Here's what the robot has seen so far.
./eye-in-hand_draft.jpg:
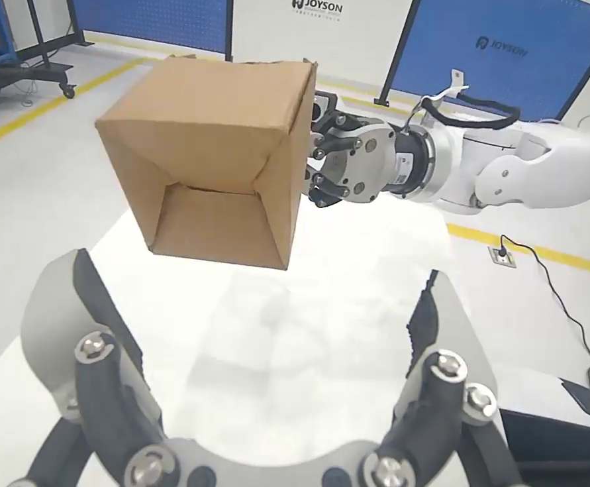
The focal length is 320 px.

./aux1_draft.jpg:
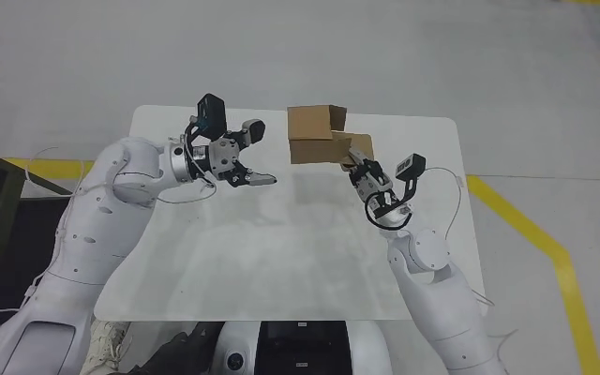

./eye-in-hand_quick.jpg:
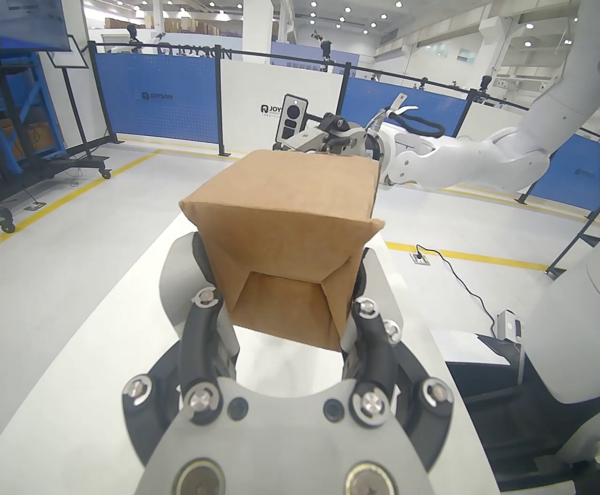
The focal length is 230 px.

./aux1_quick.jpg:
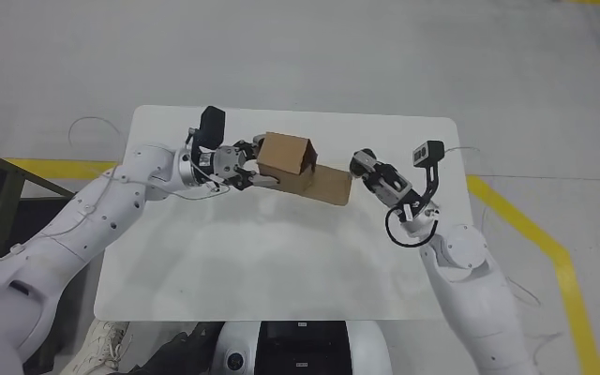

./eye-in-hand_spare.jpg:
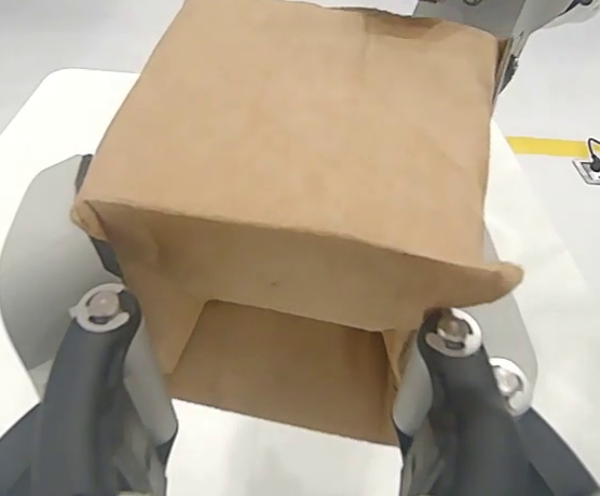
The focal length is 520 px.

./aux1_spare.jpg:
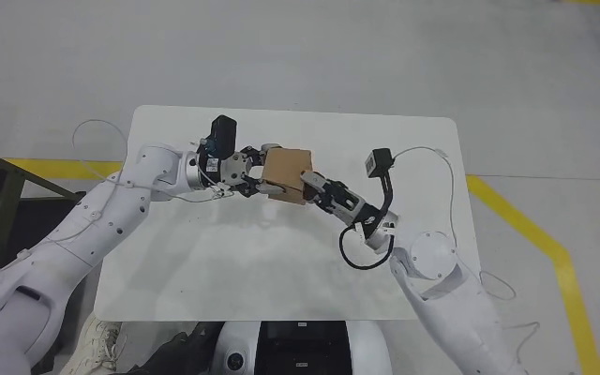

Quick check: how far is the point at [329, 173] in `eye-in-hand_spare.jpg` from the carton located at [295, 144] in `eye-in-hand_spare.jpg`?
They're about 0.009 meters apart.

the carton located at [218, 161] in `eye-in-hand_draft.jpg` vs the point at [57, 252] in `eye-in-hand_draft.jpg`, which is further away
It would be the point at [57, 252] in `eye-in-hand_draft.jpg`.

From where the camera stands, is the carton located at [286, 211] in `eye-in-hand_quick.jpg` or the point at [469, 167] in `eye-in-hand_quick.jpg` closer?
It looks like the carton located at [286, 211] in `eye-in-hand_quick.jpg` is nearer.

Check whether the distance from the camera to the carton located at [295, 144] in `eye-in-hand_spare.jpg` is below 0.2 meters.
yep

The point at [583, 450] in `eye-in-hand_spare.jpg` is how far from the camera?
The camera is 0.369 meters from the point at [583, 450] in `eye-in-hand_spare.jpg`.

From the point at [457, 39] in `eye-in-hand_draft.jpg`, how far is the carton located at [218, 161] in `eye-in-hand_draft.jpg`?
~3.137 meters

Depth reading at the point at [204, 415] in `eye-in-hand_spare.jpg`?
Its depth is about 0.350 meters.

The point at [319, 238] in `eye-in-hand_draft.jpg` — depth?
Approximately 0.572 meters.

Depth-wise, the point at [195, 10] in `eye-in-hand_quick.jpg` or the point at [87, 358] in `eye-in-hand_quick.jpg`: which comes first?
That's the point at [87, 358] in `eye-in-hand_quick.jpg`.

